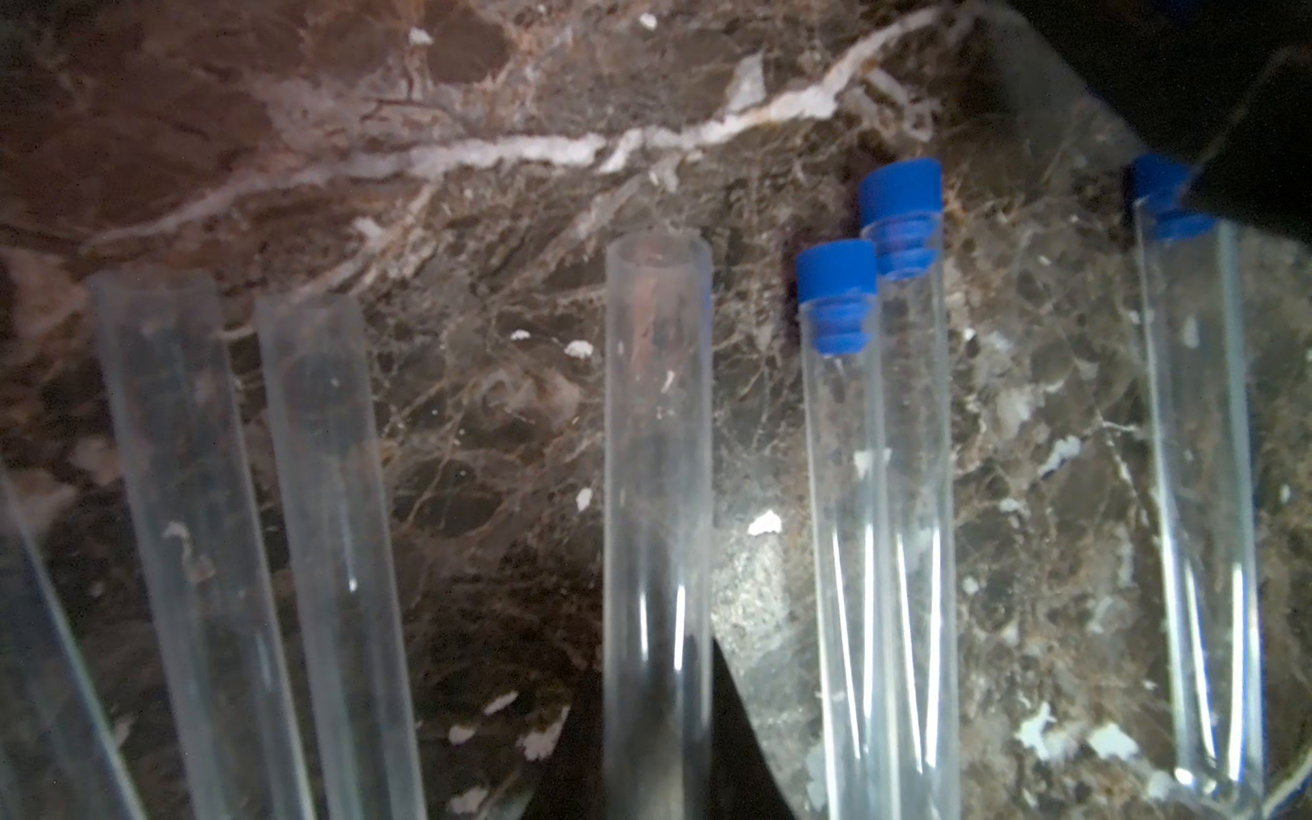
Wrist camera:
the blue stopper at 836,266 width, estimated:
0.014 meters
